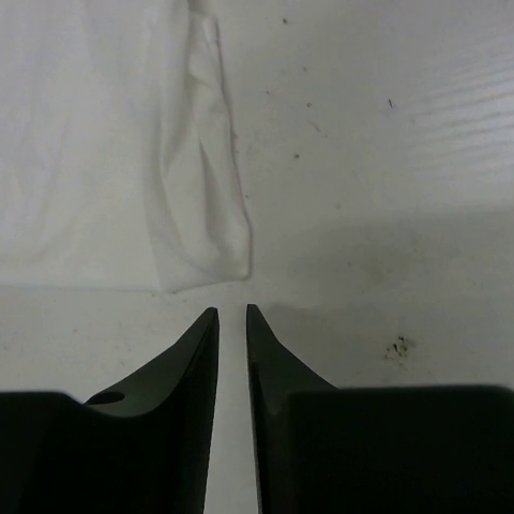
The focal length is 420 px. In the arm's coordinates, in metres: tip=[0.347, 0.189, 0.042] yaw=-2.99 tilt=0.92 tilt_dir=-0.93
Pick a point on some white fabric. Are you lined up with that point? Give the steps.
White fabric: pixel (66, 154)
Where the gripper would land, going straight down: (259, 305)
Error right in the image ~ -0.106 m
Error up in the image ~ 0.068 m
Image right, in the arm's axes = (cos(yaw), sin(yaw)) = (cos(-2.99), sin(-2.99)) = (-0.989, -0.151)
Image up, in the arm's axes = (-sin(yaw), cos(yaw)) = (0.151, -0.989)
Move = error right * image right + error up * image up = -0.106 * (-0.989, -0.151) + 0.068 * (0.151, -0.989) = (0.115, -0.051) m
Target = tip + move = (0.347, 0.189) + (0.115, -0.051) = (0.462, 0.138) m
Distance to move = sqrt(0.115**2 + (-0.051)**2) = 0.126 m
Lined up (within 0.02 m)? 0.126 >= 0.02, so no
